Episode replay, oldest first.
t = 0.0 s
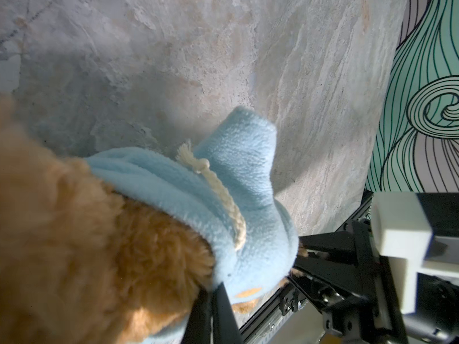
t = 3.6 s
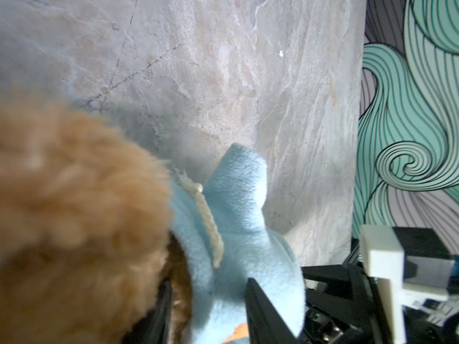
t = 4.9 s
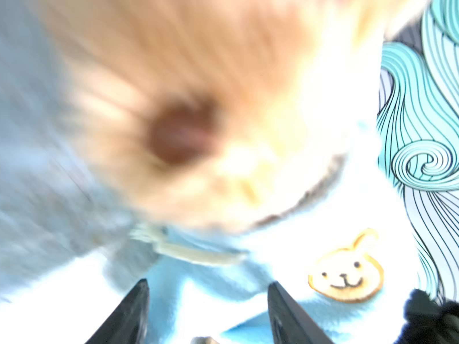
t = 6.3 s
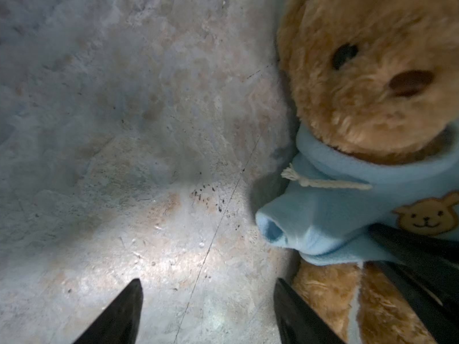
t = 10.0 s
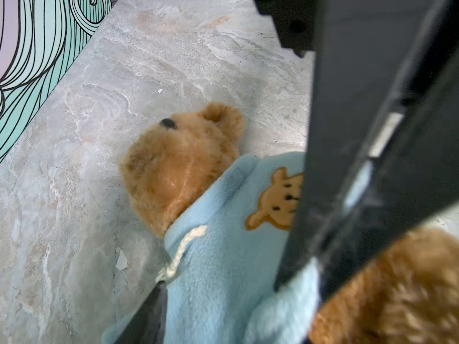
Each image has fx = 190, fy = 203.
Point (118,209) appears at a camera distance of 23.3 cm.
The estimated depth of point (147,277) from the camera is 19.6 cm.
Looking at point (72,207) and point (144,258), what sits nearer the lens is point (144,258).
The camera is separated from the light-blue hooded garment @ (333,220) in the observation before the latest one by 15.8 cm.
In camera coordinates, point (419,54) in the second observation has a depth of 47.3 cm.
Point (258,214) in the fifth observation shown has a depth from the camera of 9.9 cm.
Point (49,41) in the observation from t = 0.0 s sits 9.7 cm from the camera.
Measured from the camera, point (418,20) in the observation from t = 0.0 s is 43.1 cm away.
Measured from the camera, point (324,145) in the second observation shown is 39.3 cm away.
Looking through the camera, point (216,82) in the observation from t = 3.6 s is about 19.8 cm away.
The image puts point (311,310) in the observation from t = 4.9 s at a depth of 10.7 cm.
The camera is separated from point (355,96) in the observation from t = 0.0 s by 35.9 cm.
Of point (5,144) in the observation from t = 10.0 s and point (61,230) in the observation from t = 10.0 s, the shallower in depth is point (61,230) in the observation from t = 10.0 s.
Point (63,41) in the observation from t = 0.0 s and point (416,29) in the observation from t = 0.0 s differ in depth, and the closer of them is point (63,41) in the observation from t = 0.0 s.
